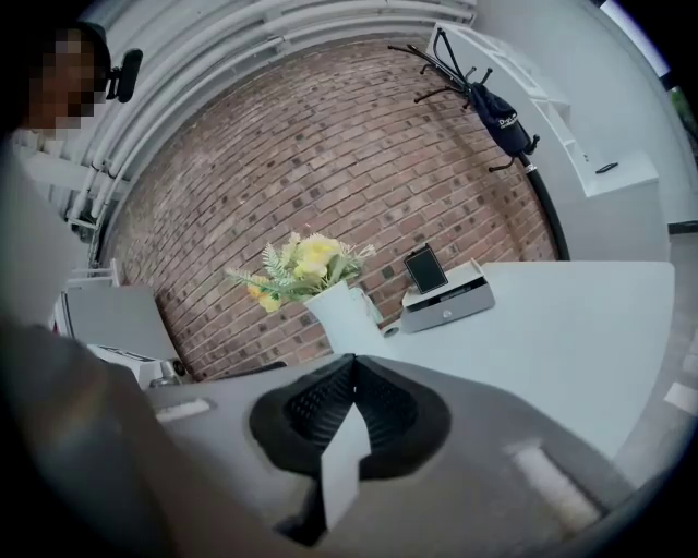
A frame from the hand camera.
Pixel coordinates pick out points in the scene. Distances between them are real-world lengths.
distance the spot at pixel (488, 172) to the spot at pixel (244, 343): 1.43 m
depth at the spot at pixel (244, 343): 0.66 m
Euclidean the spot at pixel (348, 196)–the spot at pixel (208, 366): 1.12 m
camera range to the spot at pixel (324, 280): 0.27 m
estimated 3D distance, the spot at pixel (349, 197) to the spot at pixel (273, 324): 0.61 m
